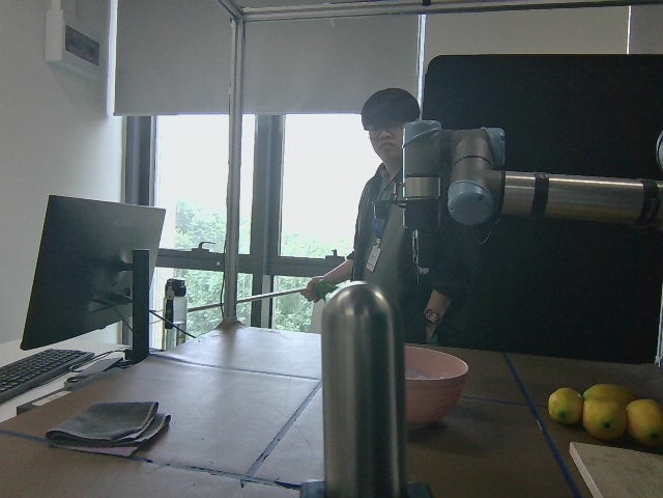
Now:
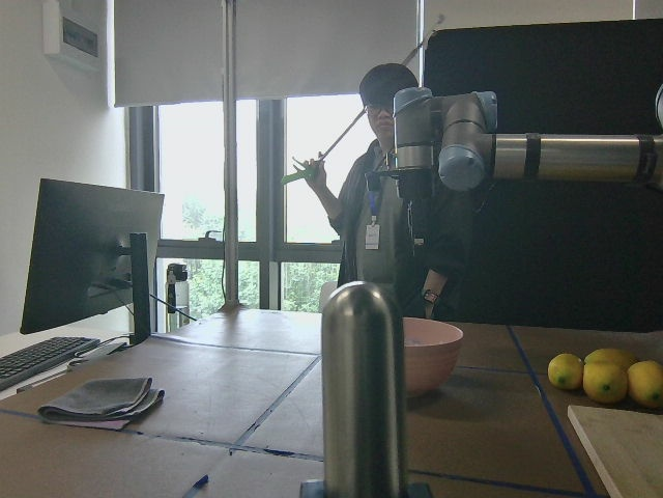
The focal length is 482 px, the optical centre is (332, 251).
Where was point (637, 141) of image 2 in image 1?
[641, 186]
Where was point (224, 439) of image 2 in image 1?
[234, 469]
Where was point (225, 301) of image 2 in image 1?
[223, 317]
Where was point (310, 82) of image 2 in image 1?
[310, 100]
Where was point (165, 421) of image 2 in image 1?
[173, 448]
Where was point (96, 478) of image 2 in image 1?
out of view
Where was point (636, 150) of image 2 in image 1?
[640, 195]
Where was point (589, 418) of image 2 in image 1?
[592, 457]
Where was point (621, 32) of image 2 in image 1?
[615, 66]
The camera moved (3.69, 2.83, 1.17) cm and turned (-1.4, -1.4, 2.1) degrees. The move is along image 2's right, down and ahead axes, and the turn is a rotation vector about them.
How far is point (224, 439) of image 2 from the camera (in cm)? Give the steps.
In image 1: (234, 469)
Lens distortion: small
Corrected for the turn = (234, 469) rotated by (1.4, 1.4, -2.1) degrees = (255, 457)
Parallax in x = 255 - 224 = 31 px
Pixels from centre = 255 - 332 = -77 px
Depth = (focal length * move right - pixels from centre * move ahead) / parallax = (482 * 3.69 - (-77) * 1.17) / 31 = (1778.58 - (-90.09)) / 31 = 1868.67 / 31 = 60.3 cm
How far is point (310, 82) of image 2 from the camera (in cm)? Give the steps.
In image 1: (310, 100)
Lens distortion: small
Corrected for the turn = (310, 100) rotated by (1.4, 1.4, -2.1) degrees = (316, 88)
Parallax in x = 316 - 310 = 6 px, too small to triangulate
Depth by eye: about 290.9 cm
